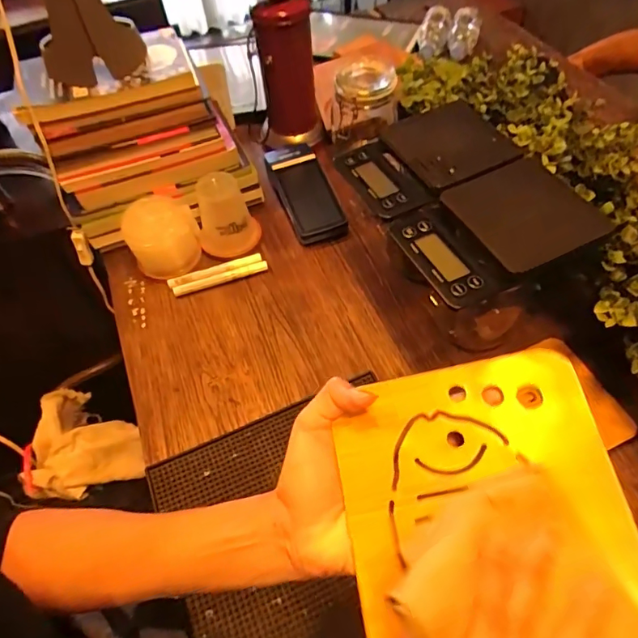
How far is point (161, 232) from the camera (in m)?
0.664
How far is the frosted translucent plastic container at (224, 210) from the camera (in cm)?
72.5
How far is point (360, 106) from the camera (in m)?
0.702
